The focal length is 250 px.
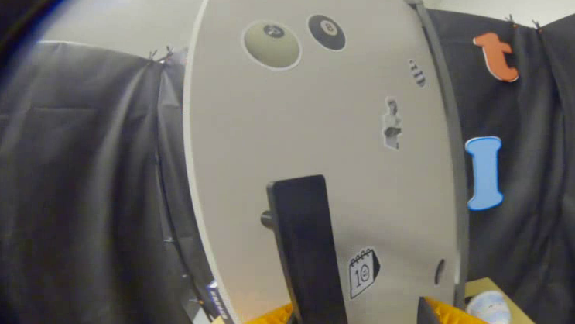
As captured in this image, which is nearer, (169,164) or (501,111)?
(501,111)

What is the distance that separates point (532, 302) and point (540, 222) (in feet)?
1.428

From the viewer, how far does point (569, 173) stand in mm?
501

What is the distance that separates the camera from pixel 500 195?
630mm

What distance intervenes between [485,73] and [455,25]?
0.264 metres

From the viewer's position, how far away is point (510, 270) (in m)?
0.580

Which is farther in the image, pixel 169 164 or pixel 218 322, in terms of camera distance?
pixel 169 164

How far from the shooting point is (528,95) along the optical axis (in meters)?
0.614

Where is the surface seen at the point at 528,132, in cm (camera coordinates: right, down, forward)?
(84.3, -18.0, 61.0)

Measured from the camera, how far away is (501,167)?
2.084 ft

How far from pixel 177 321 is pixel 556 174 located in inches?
68.30

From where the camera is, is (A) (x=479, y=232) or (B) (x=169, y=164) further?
(B) (x=169, y=164)

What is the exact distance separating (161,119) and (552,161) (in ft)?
5.250

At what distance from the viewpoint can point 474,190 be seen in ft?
2.160

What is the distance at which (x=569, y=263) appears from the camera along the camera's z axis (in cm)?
40.6

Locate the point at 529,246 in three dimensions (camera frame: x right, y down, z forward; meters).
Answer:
(0.883, 0.326, 0.568)

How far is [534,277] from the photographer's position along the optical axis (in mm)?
535

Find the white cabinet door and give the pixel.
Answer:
(315, 133)
